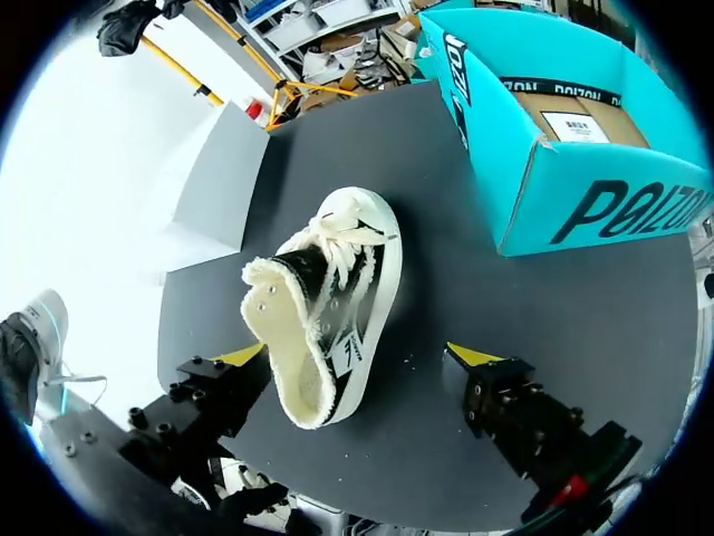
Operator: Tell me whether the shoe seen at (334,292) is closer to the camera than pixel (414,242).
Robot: yes
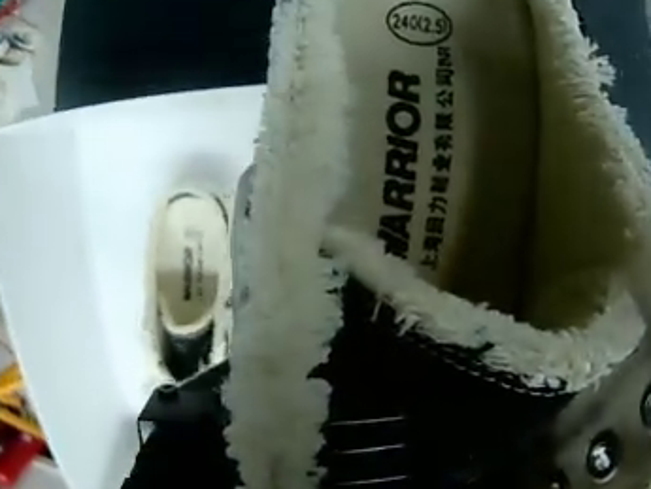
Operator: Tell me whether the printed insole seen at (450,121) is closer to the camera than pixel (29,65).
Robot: yes
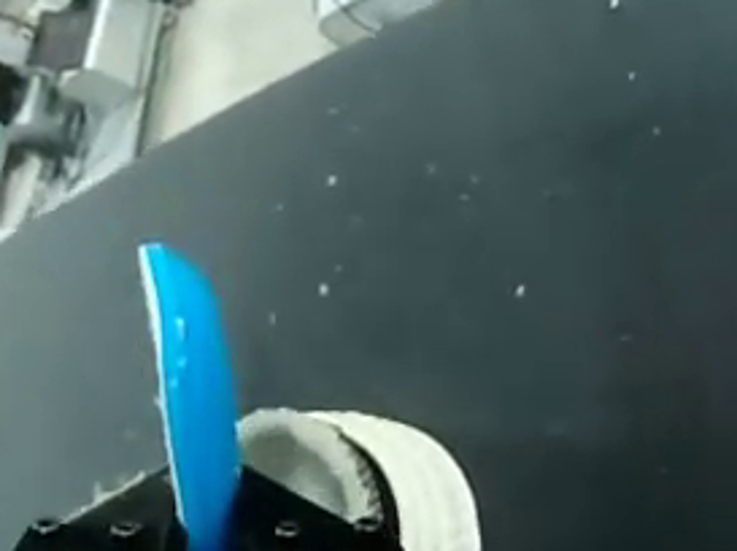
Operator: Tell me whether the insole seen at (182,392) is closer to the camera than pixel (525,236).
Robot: yes
